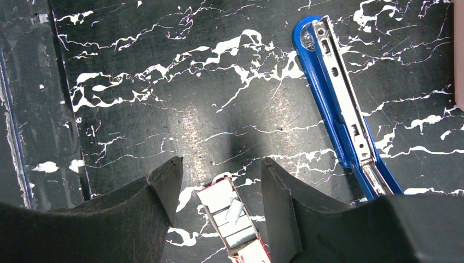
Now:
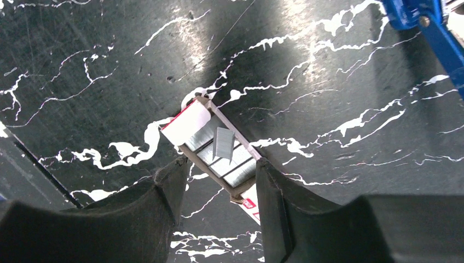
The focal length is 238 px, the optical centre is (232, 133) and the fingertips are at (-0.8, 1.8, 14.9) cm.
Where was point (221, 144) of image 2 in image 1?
[232, 211]
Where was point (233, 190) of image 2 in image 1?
[230, 250]
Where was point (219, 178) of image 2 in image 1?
[223, 238]
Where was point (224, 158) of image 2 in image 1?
[230, 222]
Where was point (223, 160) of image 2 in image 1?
[229, 224]
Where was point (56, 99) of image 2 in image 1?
[132, 156]
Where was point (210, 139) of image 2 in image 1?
[226, 206]
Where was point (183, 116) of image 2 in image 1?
[213, 187]
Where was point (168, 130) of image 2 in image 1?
[199, 194]
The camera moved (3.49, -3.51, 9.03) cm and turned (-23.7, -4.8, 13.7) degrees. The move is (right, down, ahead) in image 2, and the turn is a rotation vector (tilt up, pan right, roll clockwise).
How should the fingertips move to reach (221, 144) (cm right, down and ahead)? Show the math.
Match in image 1: (232, 211)
Lens distortion: small
With the camera's turn undone = (232, 211) rotated by (23.7, 4.8, -13.7) degrees = (258, 106)
Parallax in y = 106 - 144 = -38 px
Pixels from centre = 106 - 133 = -27 px
Depth = (focal length × move down - pixels from centre × move ahead) / parallax = (238 × (-3.51) - (-27) × 9.03) / (-38) = (-835.38 - (-243.81)) / (-38) = -591.57 / (-38) = 15.6 cm
Right of the camera = (x - centre x) × depth / focal length = (221 - 232) × 15.6 / 238 = -0.7 cm
Down from the camera = (y - centre y) × depth / focal length = (144 - 133) × 15.6 / 238 = 0.7 cm
Offset = (right, down, depth) - fingertips = (-0.7, 0.7, 15.6) - (-0.8, 1.8, 14.9) = (0.1, -1.1, 0.7) cm
Is that point where the fingertips would close? maybe
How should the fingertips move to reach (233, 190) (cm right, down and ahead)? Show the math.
Match in image 1: (230, 250)
Lens distortion: small
With the camera's turn undone = (230, 250) rotated by (23.7, 4.8, -13.7) degrees = (263, 140)
Parallax in y = 140 - 190 = -50 px
Pixels from centre = 140 - 133 = 7 px
Depth = (focal length × move down - pixels from centre × move ahead) / parallax = (238 × (-3.51) - 7 × 9.03) / (-50) = (-835.38 - 63.21) / (-50) = -898.59 / (-50) = 18.0 cm
Right of the camera = (x - centre x) × depth / focal length = (233 - 232) × 18.0 / 238 = 0.1 cm
Down from the camera = (y - centre y) × depth / focal length = (190 - 133) × 18.0 / 238 = 4.3 cm
Offset = (right, down, depth) - fingertips = (0.1, 4.3, 18.0) - (-0.8, 1.8, 14.9) = (0.9, 2.5, 3.1) cm
Is that point where the fingertips would close? no
